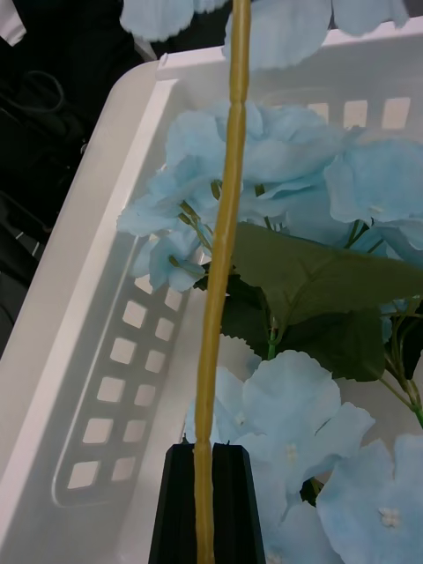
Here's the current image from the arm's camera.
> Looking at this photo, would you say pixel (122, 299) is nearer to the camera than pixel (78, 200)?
yep
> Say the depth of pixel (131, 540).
9.5 inches
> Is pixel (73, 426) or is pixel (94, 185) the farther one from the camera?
pixel (94, 185)
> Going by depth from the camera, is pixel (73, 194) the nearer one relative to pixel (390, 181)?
nope
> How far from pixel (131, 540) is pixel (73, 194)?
13.9 inches
